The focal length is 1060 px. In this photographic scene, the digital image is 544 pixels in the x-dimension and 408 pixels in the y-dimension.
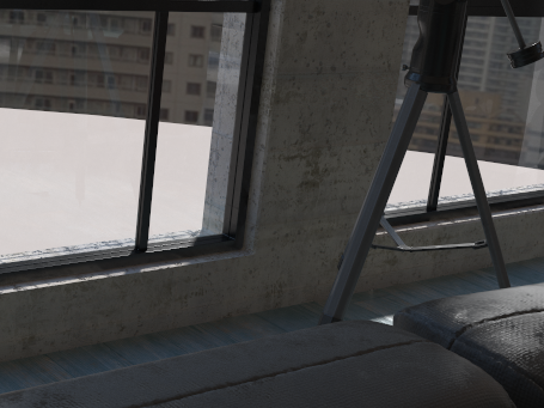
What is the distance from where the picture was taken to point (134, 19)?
96.1 inches

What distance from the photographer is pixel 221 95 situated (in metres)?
2.68

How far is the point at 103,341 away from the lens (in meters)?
2.56

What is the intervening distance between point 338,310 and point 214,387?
1258mm

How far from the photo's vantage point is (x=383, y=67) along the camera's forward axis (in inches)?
116

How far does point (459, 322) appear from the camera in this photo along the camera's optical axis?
3.51 feet

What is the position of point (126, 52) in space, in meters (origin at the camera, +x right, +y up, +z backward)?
(-0.34, 0.36, -2.45)

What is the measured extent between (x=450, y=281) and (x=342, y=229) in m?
0.50

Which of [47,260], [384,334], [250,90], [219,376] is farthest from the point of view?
[250,90]

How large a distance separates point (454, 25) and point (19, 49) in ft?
3.01

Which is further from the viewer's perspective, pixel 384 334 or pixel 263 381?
pixel 384 334

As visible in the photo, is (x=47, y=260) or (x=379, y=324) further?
(x=47, y=260)

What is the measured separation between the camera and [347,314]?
295 centimetres

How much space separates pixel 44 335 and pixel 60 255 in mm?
193

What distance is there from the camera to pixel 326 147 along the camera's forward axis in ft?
9.44

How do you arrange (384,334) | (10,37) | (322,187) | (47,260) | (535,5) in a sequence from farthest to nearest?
1. (535,5)
2. (322,187)
3. (47,260)
4. (10,37)
5. (384,334)

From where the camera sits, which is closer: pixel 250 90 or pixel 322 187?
pixel 250 90

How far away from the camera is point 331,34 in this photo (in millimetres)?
2772

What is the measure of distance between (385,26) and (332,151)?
0.36m

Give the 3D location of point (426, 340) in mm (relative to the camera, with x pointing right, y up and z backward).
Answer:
(139, -124, -995)

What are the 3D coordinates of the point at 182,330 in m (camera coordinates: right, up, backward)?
(-0.23, -0.32, -2.69)

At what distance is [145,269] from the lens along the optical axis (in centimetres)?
259

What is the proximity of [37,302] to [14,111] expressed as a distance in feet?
1.45
